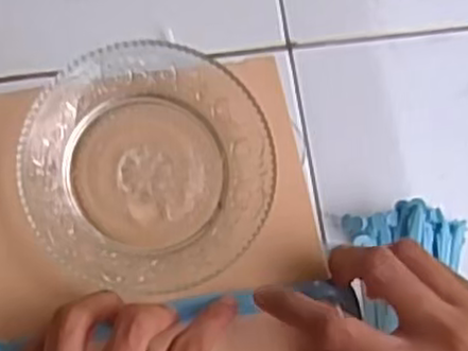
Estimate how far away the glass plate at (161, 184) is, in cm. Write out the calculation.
Opposite edges: (16, 168), (276, 168)
True size: about 12.1 cm
Size in pixels = 276 - 16 = 260 px
Focal length: about 760 px
Distance from the camera = focal length * true size / size in pixels = 760 * 12.1 / 260 = 35.4 cm
